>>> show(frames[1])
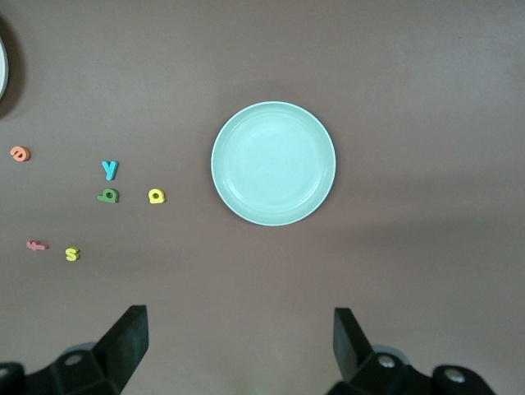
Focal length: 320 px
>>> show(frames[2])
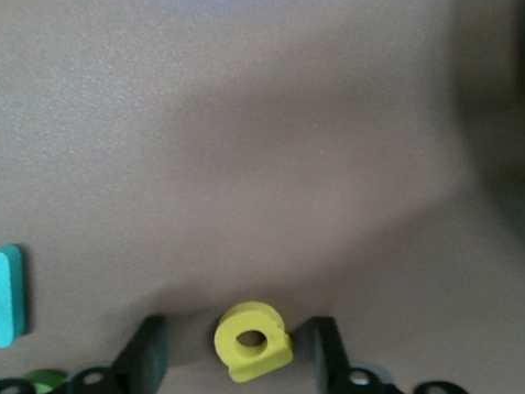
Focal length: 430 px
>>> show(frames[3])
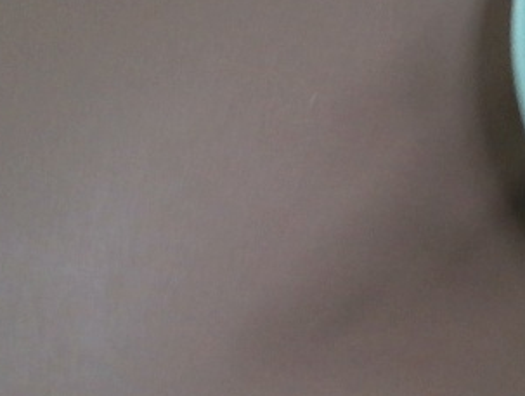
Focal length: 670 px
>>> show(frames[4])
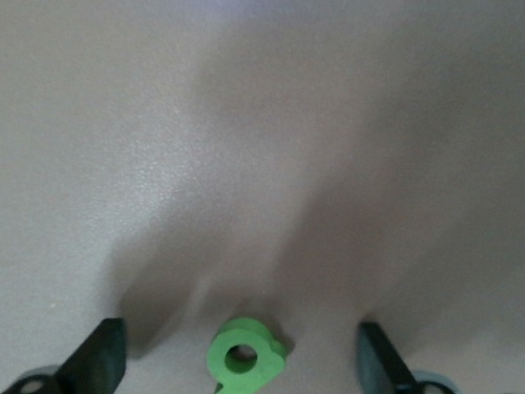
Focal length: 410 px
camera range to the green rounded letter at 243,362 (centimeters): 14.7
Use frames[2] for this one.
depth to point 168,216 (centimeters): 14.5
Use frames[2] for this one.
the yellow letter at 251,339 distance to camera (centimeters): 15.5
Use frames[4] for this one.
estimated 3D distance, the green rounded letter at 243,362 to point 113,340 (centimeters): 4.6
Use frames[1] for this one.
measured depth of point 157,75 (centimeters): 50.6
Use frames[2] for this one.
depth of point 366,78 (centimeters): 13.4
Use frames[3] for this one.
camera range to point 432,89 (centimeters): 25.1
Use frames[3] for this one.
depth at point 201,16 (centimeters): 26.1
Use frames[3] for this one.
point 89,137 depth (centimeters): 27.1
